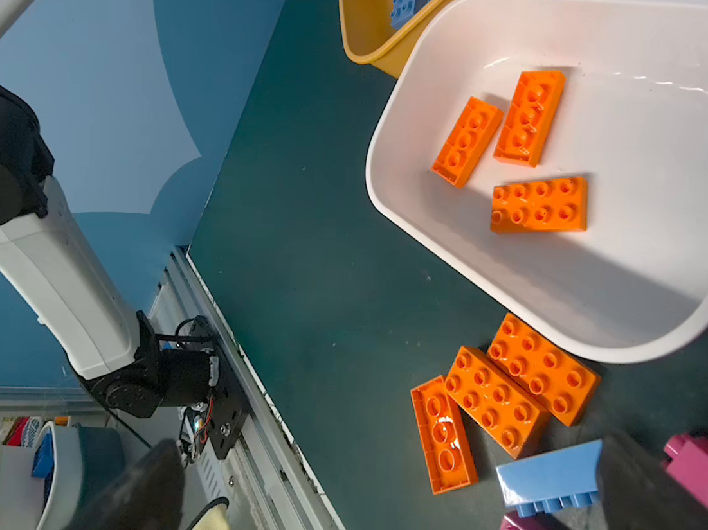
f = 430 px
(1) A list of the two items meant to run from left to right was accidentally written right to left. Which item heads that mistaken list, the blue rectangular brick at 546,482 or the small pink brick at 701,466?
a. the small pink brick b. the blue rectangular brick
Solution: a
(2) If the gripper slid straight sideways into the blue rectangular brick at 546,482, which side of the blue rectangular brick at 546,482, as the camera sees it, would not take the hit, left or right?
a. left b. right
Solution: b
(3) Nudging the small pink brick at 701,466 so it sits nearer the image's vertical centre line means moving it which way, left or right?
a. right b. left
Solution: b
